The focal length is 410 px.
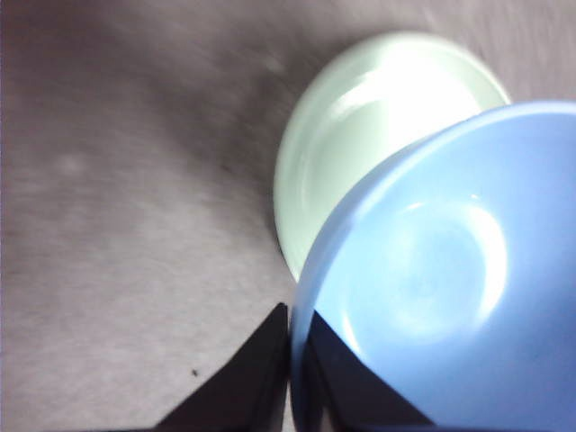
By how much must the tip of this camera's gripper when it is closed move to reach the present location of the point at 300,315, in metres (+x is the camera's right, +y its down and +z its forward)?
(0.000, -0.005, -0.022)

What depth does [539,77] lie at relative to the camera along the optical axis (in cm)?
33.4

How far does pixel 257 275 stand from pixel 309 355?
0.522 feet

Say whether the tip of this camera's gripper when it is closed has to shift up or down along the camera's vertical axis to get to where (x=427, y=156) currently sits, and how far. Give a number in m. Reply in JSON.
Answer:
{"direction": "up", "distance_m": 0.045}

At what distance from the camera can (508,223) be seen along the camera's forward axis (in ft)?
0.541

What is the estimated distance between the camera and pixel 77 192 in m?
0.214

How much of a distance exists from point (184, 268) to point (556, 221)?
18.4 cm

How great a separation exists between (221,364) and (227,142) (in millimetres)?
134

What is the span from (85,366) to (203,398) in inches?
7.12

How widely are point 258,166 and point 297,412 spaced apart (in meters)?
0.170

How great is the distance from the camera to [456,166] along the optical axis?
148 millimetres

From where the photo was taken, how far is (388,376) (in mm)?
166

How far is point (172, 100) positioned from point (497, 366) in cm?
20.6

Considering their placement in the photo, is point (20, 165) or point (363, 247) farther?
point (20, 165)

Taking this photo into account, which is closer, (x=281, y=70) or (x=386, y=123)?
(x=281, y=70)

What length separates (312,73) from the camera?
0.259 meters

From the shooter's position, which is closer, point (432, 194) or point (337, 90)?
point (432, 194)

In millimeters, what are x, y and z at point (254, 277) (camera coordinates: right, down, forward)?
(-25, 38, 253)

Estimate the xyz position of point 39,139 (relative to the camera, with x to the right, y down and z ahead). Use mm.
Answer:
(-128, -39, 206)

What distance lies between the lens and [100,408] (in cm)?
22.6

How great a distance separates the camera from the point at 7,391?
208 millimetres

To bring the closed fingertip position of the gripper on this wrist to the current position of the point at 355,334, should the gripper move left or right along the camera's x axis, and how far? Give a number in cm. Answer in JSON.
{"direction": "right", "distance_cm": 2.3}

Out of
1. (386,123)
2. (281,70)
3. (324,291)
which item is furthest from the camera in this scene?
(386,123)

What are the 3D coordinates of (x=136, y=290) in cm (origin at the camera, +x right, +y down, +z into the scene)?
(-8.8, 4.1, 22.7)

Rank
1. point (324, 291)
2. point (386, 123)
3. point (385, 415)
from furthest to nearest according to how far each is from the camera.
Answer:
point (386, 123)
point (324, 291)
point (385, 415)

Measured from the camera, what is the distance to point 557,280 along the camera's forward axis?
16.6cm

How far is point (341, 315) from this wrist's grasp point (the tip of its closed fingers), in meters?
0.040
